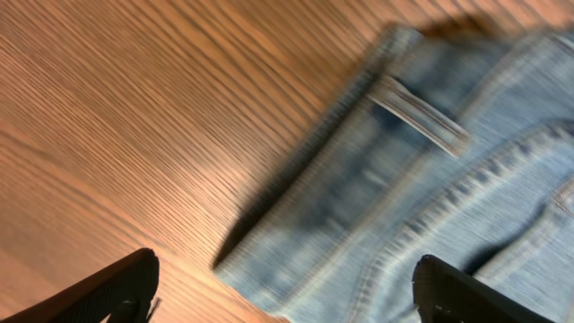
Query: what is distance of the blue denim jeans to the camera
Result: 12.8 centimeters.
